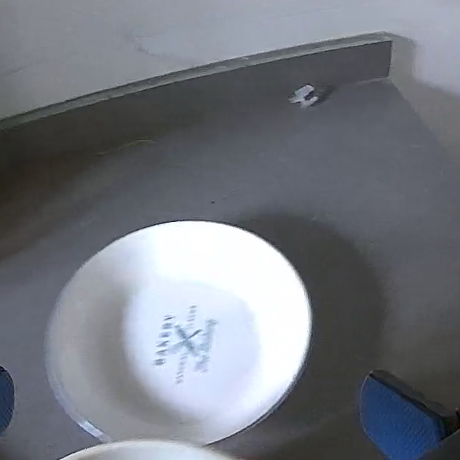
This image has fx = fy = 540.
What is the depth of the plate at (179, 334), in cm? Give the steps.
True span ≈ 18.0 cm
Edge pixels: (48, 326), (310, 337)
Span in pixels = √((310 - 48)² + (337 - 326)²) = 262 px
Distance = focal length × true span / span in pixels = 540 × 18.0 / 262 = 37.1 cm
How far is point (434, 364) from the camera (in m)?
0.338
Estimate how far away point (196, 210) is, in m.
0.467
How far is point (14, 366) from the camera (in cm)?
39.4
